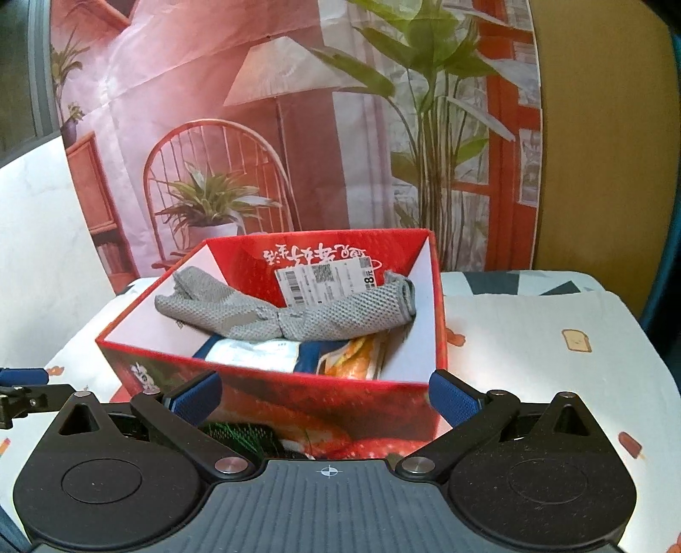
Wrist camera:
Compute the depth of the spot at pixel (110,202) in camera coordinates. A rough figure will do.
75 centimeters
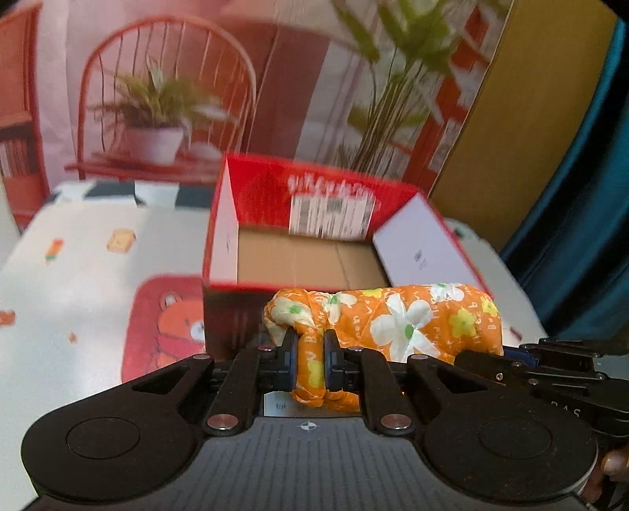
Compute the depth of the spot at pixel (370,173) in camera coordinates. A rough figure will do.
71 centimeters
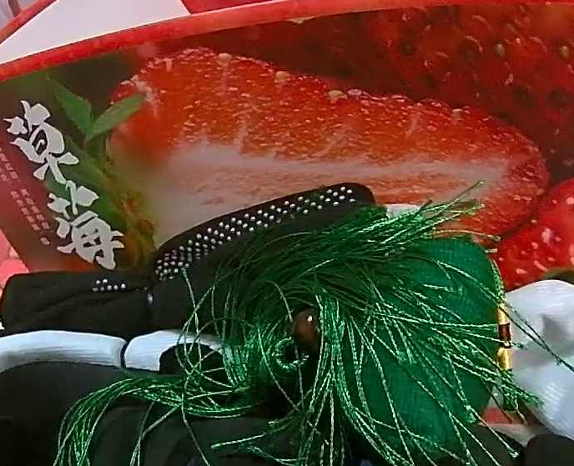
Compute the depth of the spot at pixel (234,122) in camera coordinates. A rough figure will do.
21 centimeters
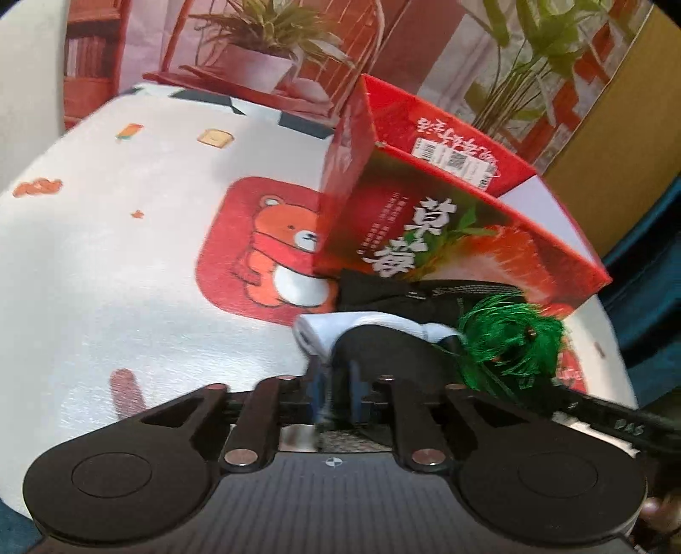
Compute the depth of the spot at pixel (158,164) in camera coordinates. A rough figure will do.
29 centimeters
